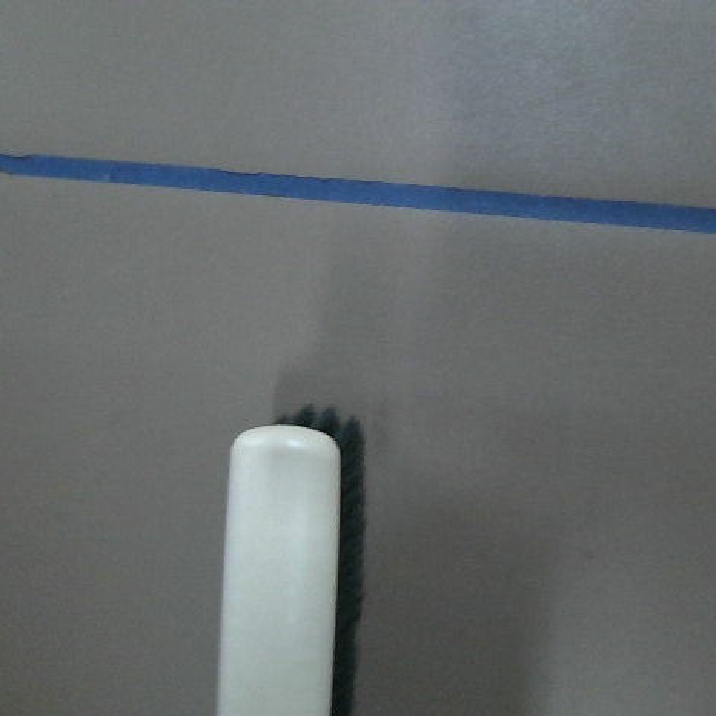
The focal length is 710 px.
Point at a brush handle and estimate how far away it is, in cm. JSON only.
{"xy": [283, 498], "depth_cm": 24.3}
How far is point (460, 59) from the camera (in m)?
0.299
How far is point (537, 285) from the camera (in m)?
0.291
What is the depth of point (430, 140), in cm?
29.9
